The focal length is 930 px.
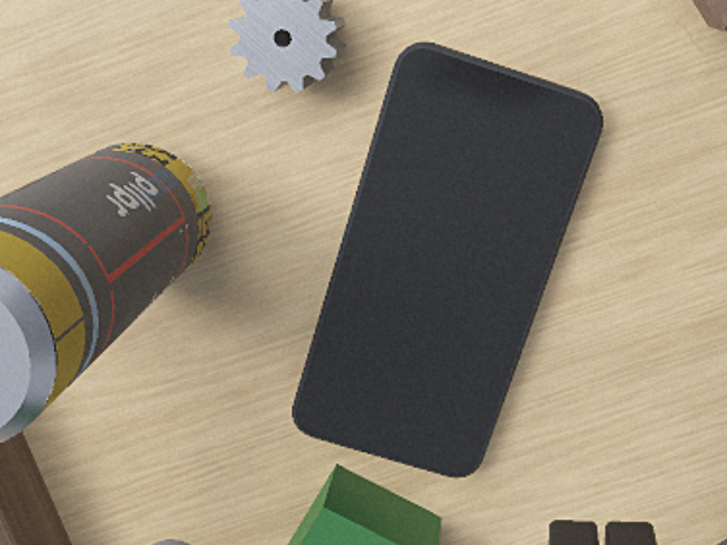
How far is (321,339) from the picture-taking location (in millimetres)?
360

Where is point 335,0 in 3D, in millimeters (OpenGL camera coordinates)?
(-10, 96, -327)

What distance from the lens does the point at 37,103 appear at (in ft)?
1.16

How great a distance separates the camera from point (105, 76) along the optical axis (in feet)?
1.14

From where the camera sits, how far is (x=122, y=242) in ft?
0.92

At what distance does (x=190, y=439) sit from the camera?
0.39m

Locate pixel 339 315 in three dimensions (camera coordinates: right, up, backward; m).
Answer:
(-0.008, -0.016, -0.356)

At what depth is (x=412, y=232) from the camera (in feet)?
1.12

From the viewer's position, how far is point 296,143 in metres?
0.35

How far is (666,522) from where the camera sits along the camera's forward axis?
1.233ft
